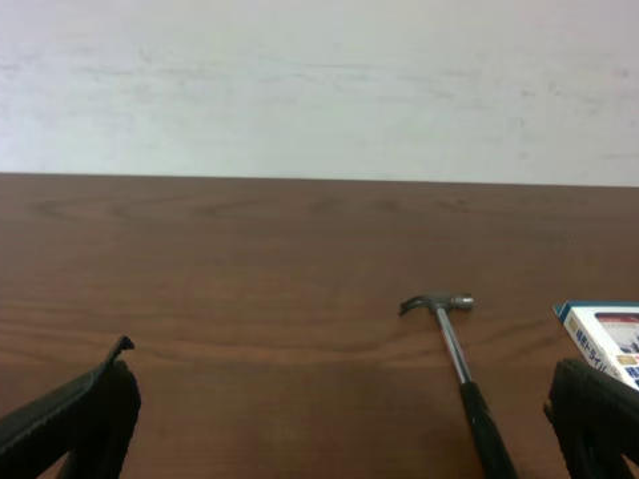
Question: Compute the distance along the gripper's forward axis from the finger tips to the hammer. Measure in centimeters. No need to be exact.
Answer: 25

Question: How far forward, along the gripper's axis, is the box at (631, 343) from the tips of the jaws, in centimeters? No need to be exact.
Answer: 19

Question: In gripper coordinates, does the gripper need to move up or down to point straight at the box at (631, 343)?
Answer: down

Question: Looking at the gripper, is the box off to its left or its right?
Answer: right

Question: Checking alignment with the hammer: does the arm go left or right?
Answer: right

